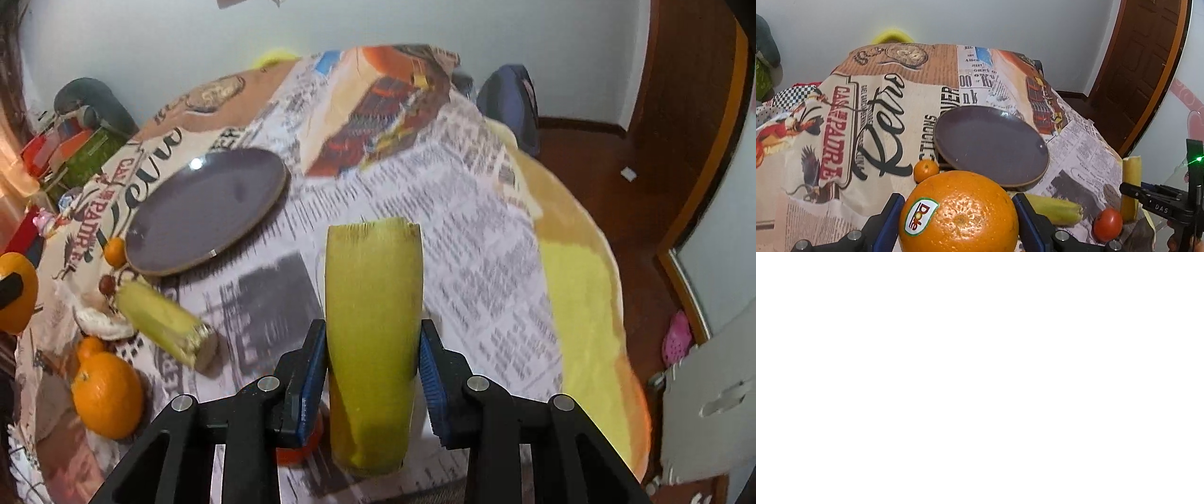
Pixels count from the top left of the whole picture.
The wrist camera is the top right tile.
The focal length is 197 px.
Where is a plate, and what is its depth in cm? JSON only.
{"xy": [1035, 176], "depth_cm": 26.7}
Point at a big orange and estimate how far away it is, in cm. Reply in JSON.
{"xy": [959, 229], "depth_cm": 8.4}
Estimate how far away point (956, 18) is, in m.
1.14
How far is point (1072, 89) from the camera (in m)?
1.92
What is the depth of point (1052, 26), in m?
1.32
